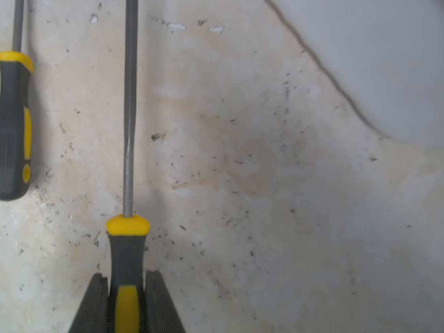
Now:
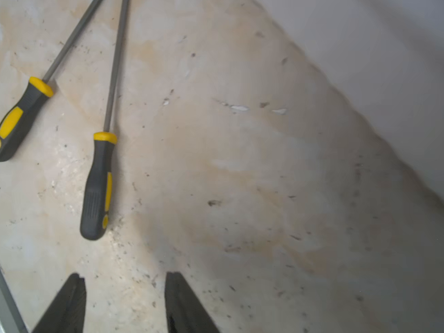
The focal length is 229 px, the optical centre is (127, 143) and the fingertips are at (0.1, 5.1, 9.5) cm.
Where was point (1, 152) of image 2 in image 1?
out of view
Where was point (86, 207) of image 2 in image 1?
out of view
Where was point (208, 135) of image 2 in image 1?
[145, 59]
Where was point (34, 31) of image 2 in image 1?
out of view
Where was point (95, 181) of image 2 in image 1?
[6, 117]
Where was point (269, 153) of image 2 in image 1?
[210, 76]
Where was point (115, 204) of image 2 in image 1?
[39, 153]
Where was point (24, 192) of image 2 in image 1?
out of view
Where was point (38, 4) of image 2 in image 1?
out of view
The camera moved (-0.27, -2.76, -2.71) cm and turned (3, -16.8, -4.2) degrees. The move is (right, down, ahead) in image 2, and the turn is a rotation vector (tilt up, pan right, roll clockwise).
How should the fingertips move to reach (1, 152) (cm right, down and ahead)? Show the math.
In image 1: out of view, so can't triangulate
Depth by eye ≈ 15.5 cm
Right of the camera = (x − centre x) × depth / focal length = (1 − 127) × 15.5 / 229 = -8.5 cm
Down from the camera = (y − centre y) × depth / focal length = (152 − 143) × 15.5 / 229 = 0.6 cm
From the fingertips = (right, down, depth) − fingertips = (-8.5, 0.6, 15.5) − (0.1, 5.1, 9.5) = (-8.6, -4.5, 6.0) cm
Would closing now pinch that exact spot? no
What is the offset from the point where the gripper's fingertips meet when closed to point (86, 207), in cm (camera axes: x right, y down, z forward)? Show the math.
In image 1: out of view, so can't triangulate
Depth by eye ≈ 13.6 cm
Right of the camera ≈ -2.4 cm
Down from the camera ≈ 3.5 cm
From the fingertips = (right, down, depth) − fingertips = (-2.4, 3.5, 13.6) − (0.1, 5.1, 9.5) = (-2.5, -1.6, 4.1) cm
Would closing now pinch that exact spot? no
